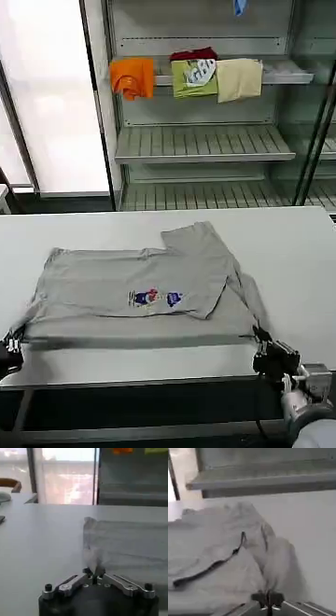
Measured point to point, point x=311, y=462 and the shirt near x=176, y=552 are 124.4 cm apart.
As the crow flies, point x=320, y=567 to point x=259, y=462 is 132.3 cm.
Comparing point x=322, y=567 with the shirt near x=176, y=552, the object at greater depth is the shirt near x=176, y=552.
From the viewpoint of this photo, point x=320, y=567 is 32.6 cm away.
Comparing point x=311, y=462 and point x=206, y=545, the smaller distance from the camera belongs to point x=206, y=545.
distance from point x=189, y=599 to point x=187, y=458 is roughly 119.6 cm
